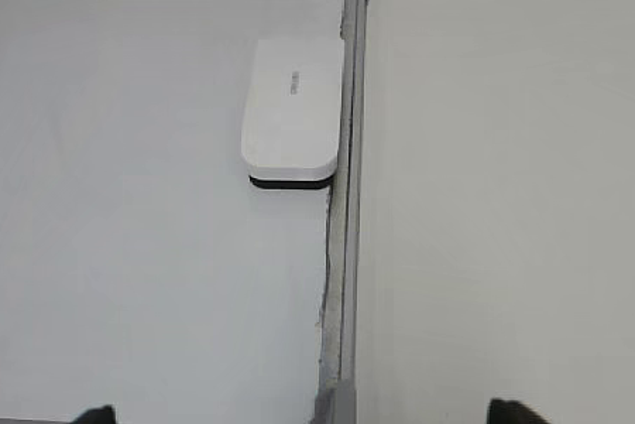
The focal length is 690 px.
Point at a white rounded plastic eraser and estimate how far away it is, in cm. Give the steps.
Position in the image: (292, 115)
Edges: (246, 107), (340, 112)
Apparent size = √((340 − 246)² + (112 − 107)²) = 94 px
Physical size ≈ 6.2 cm
Distance = focal length × physical size ÷ apparent size = 690 × 6.2 ÷ 94 = 45.5 cm
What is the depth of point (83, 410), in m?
0.353
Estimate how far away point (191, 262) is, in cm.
40.6
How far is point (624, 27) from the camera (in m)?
0.521
